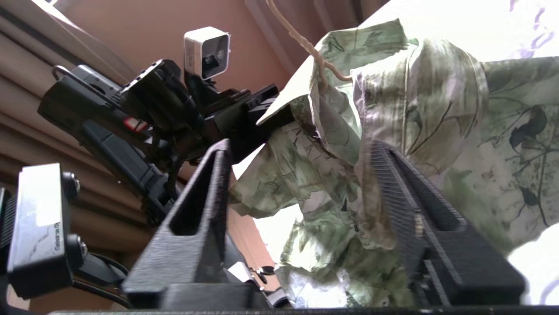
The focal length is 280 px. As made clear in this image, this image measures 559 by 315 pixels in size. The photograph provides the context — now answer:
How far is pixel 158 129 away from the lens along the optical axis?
35.5cm

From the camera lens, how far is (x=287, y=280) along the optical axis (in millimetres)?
623

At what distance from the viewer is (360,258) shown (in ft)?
1.83

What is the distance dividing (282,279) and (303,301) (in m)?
0.06

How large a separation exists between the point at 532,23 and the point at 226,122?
2.534 ft

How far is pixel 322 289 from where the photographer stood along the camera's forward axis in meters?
0.57

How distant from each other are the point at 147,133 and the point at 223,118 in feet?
0.52

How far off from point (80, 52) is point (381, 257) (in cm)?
129.6

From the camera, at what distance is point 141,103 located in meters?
0.32

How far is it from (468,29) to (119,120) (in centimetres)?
81.2

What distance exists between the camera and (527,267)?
17.26 inches

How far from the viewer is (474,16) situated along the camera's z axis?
28.11 inches

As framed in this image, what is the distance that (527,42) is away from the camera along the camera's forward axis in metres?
0.62

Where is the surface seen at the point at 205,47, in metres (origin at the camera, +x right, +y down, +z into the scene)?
(-0.074, -0.108, 0.276)

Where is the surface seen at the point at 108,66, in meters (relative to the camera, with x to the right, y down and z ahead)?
(-0.725, -0.384, 1.179)

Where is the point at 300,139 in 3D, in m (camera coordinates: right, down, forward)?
(0.019, -0.018, 0.272)

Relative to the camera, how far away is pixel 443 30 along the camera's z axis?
0.73 metres

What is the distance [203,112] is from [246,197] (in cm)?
11.3
